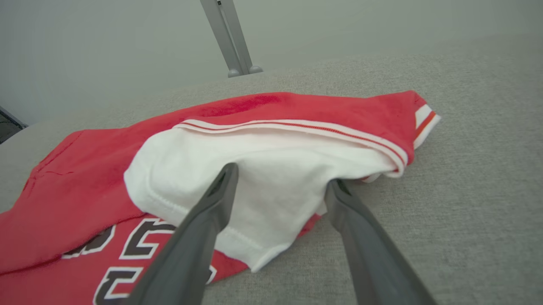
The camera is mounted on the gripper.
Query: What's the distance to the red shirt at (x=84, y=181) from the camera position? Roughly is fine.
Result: Around 193 millimeters.
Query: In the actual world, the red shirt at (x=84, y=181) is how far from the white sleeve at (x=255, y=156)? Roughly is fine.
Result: Approximately 187 millimeters.
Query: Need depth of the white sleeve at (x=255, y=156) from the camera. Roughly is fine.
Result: I'd say 114 millimeters.
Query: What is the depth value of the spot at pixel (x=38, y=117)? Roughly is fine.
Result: 819 millimeters or so.
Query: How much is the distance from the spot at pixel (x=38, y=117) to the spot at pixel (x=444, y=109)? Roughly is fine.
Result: 1290 millimeters
